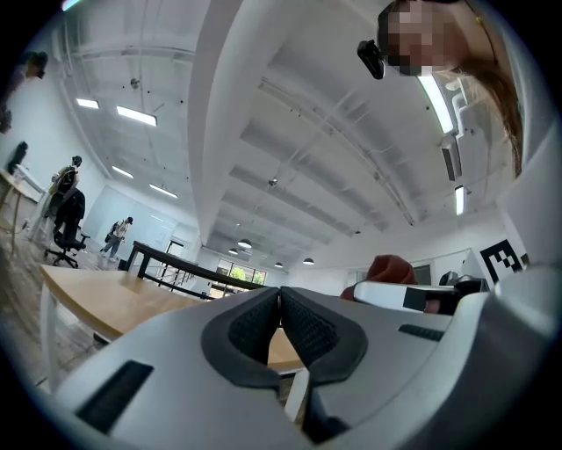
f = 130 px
What's the z-distance of the spot at pixel (x=281, y=230) from the camera?
Answer: 629 cm.
What's the z-distance of the spot at pixel (x=212, y=119) from the camera?
Answer: 109 cm.
What's the z-distance of the spot at pixel (x=364, y=263) from the camera?
Answer: 498 cm.
